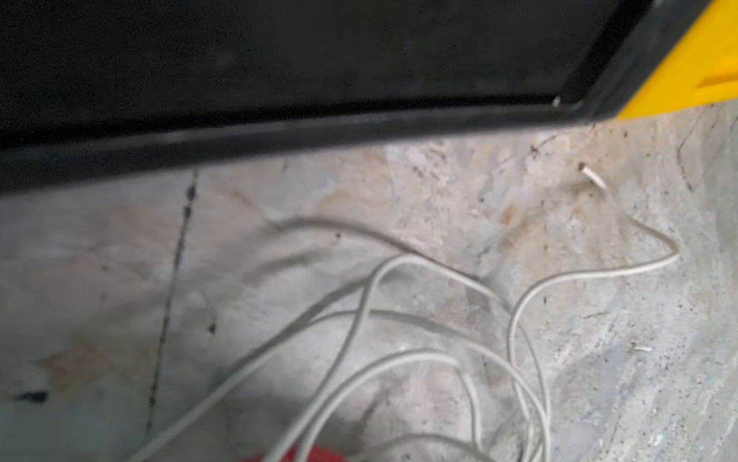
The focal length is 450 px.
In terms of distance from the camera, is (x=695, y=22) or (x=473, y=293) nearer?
(x=695, y=22)

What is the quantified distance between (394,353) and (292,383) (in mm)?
23

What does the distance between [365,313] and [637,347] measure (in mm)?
107

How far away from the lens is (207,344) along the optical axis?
8.5 centimetres

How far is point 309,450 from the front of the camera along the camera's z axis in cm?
9.0

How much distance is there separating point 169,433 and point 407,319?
5.0cm

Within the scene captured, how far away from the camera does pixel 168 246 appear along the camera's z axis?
8.2 cm

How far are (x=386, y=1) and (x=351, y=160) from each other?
1.76 inches

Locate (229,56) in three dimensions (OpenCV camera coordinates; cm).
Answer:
(-1.3, -1.5, 4.9)

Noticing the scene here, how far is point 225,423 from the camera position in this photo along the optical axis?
0.286 ft

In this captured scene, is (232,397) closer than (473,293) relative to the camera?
Yes

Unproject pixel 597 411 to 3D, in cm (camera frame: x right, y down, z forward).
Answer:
(7.7, 5.7, 13.6)

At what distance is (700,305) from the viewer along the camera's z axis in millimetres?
160

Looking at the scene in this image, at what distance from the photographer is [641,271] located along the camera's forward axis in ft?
0.461

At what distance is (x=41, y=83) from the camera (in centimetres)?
4.5

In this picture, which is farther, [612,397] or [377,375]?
[612,397]

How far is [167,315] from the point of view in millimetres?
82

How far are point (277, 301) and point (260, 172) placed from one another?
0.074 feet

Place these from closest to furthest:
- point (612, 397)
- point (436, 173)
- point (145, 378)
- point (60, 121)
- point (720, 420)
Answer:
point (60, 121) → point (145, 378) → point (436, 173) → point (612, 397) → point (720, 420)

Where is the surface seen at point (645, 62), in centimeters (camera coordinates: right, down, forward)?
(4.4, -2.5, 7.0)

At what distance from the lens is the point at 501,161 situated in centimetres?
11.1

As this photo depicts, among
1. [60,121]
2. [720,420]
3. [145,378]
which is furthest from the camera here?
[720,420]
